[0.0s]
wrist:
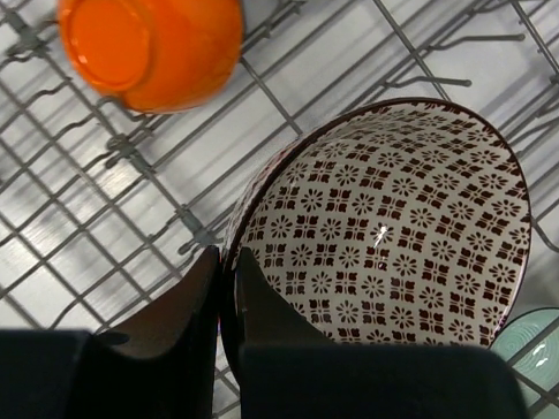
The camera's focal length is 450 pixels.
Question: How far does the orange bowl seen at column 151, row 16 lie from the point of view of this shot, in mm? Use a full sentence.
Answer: The orange bowl seen at column 151, row 16 sits 227 mm from the camera.

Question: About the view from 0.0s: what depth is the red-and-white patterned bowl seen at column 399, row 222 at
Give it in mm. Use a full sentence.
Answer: The red-and-white patterned bowl seen at column 399, row 222 appears at a camera distance of 194 mm.

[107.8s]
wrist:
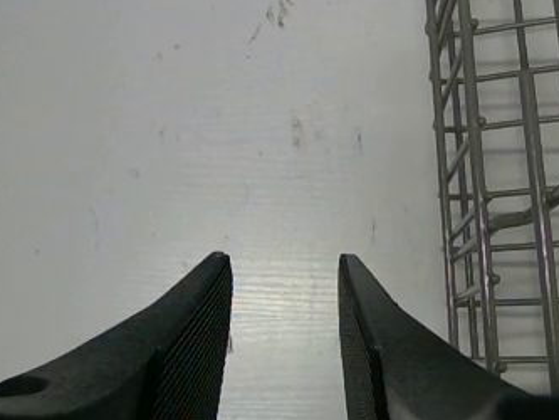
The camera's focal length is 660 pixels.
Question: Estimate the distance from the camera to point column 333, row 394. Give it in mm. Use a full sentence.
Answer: The distance between the lens and point column 333, row 394 is 376 mm.

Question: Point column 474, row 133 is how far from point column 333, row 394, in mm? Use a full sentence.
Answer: Measured in 3D, the distance from point column 333, row 394 to point column 474, row 133 is 193 mm.

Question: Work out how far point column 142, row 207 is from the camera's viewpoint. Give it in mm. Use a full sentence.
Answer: The picture puts point column 142, row 207 at a depth of 414 mm.

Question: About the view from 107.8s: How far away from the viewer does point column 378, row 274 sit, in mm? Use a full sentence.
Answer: The picture puts point column 378, row 274 at a depth of 388 mm.

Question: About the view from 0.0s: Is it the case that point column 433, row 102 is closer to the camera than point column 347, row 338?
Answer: Yes.

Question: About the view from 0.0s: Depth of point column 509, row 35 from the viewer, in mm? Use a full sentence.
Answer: Relative to the camera, point column 509, row 35 sits at a depth of 377 mm.

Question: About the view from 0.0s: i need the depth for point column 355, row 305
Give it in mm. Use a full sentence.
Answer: The camera depth at point column 355, row 305 is 199 mm.

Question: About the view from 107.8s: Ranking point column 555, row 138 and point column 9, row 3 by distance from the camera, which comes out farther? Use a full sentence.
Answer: Seen from the camera, of point column 555, row 138 and point column 9, row 3 the further one is point column 9, row 3.

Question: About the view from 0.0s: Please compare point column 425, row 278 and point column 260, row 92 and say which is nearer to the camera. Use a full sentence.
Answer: Between point column 425, row 278 and point column 260, row 92, the one closer to the camera is point column 425, row 278.

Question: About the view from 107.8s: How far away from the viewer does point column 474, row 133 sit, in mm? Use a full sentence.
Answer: The camera's distance to point column 474, row 133 comes out to 241 mm.

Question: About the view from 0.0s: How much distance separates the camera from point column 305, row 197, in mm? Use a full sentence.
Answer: Point column 305, row 197 has a depth from the camera of 184 mm.

